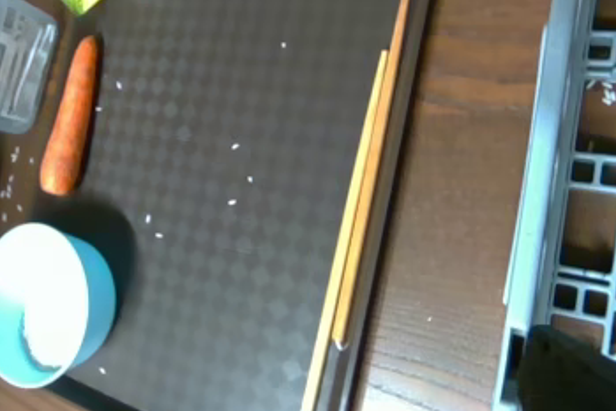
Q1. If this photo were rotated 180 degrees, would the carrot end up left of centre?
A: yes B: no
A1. B: no

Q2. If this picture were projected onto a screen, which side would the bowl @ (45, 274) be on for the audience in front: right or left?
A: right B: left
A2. B: left

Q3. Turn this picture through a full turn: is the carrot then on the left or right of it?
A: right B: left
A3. B: left

